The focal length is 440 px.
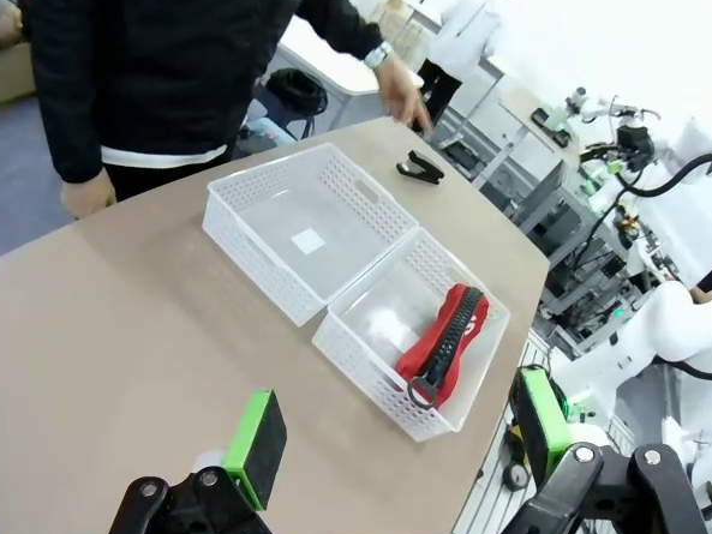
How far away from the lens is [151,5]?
0.43 metres

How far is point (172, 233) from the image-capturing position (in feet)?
1.76

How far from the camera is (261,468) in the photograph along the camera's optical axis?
11.5 cm

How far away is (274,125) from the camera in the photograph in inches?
66.66

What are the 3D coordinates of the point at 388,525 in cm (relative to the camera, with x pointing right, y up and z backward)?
(3.7, -29.2, -43.3)

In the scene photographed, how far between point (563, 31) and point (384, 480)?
11.846ft

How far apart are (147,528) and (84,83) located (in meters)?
0.55

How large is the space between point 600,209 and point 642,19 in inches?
75.62

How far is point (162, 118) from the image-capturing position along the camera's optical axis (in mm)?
591

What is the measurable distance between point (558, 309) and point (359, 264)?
7.324 ft

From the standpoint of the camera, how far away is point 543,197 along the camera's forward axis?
2.45 m

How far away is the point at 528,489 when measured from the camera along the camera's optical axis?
0.74 m

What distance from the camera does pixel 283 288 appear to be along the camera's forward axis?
1.728 feet

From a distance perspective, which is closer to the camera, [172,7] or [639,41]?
[172,7]

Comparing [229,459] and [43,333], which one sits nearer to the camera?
[229,459]

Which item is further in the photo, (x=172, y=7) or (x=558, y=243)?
(x=558, y=243)

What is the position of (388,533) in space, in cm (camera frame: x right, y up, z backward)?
(3.7, -30.0, -42.7)

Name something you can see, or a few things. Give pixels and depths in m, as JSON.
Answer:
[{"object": "black stapler", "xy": [420, 167], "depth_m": 1.001}]
